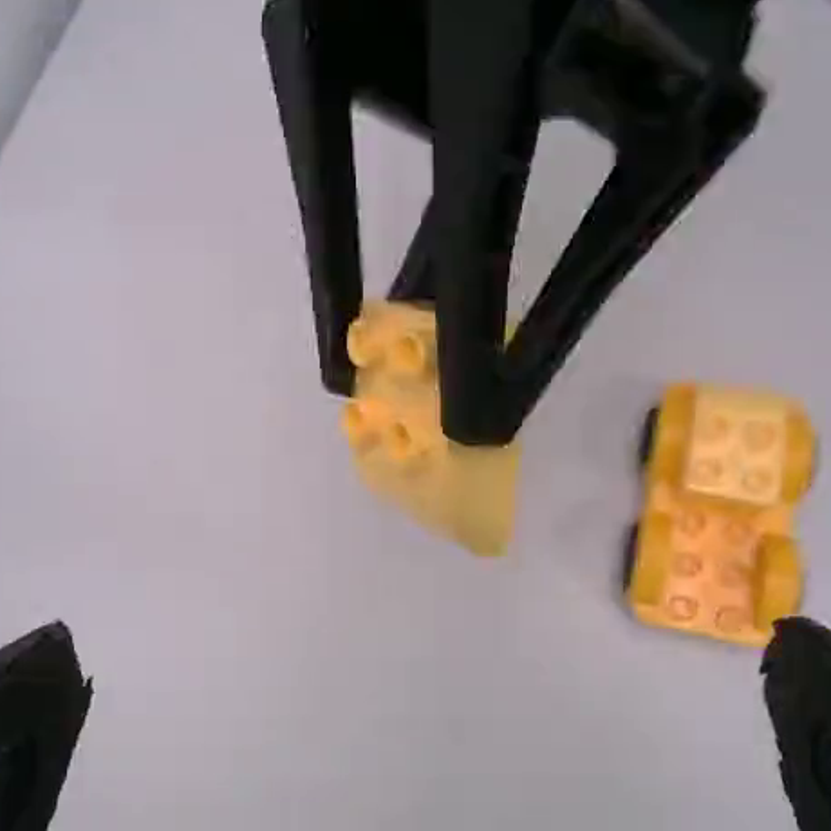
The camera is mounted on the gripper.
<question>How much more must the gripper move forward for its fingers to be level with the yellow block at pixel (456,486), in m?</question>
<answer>0.039 metres</answer>
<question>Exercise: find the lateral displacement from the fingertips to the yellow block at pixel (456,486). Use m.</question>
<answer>0.006 metres to the right</answer>
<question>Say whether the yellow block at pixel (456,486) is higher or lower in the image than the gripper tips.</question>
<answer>higher</answer>
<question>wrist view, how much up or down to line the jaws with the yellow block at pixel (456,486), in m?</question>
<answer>0.002 metres up</answer>
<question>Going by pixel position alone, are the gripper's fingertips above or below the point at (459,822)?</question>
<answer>above</answer>
